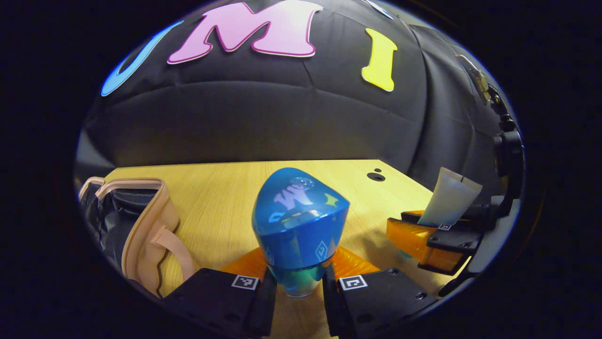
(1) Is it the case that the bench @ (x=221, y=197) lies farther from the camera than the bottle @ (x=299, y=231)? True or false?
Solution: true
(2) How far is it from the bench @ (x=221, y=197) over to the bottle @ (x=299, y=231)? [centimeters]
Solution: approx 25.5 cm
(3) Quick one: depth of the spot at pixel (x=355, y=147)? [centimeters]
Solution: Roughly 47.2 cm.
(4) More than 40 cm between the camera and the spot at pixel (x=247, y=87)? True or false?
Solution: false
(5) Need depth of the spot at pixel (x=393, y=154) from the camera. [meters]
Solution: About 0.532 m from the camera.
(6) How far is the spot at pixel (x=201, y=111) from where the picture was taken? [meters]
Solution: Around 0.274 m.
